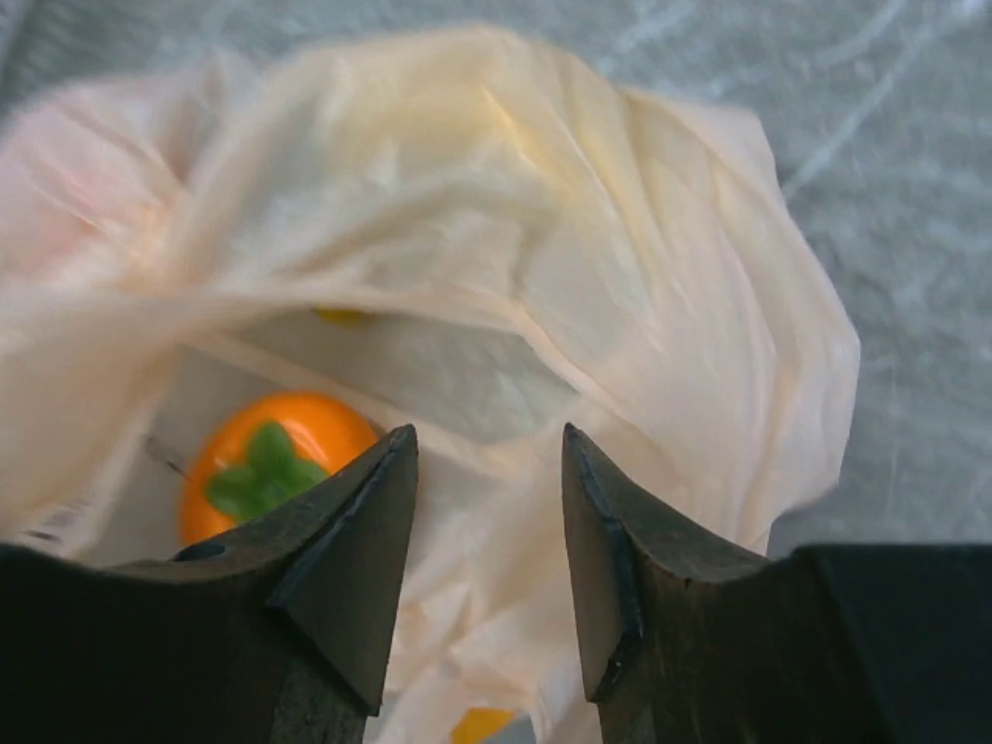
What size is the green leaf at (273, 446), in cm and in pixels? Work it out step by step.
True span ≈ 2.0 cm
Edges: (257, 473), (284, 430)
Span in pixels = √((284 - 257)² + (473 - 430)²) = 51 px
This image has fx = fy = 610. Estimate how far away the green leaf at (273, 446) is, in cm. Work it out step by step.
Distance = focal length × true span / span in pixels = 610 × 2.0 / 51 = 23.9 cm
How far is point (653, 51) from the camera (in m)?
0.292
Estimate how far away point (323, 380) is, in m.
0.294
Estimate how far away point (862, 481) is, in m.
0.256
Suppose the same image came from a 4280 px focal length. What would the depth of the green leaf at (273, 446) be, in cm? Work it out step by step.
Distance = focal length × true span / span in pixels = 4280 × 2.0 / 51 = 167.8 cm
